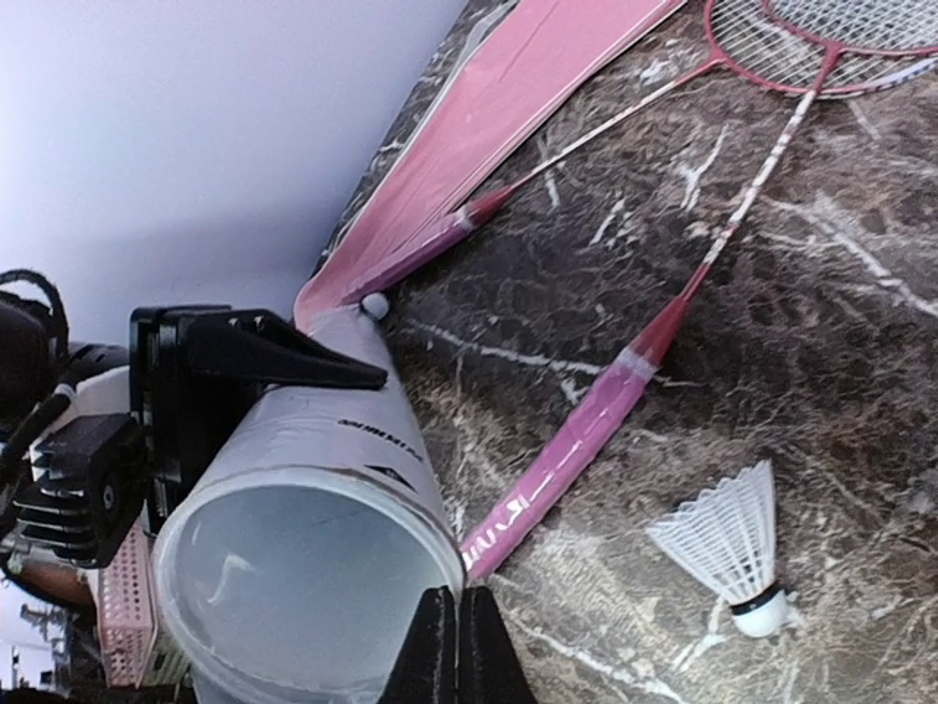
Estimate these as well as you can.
From the tips of the fingers, how far is it to the white shuttlecock located at (x=718, y=536)? -> 142 millimeters
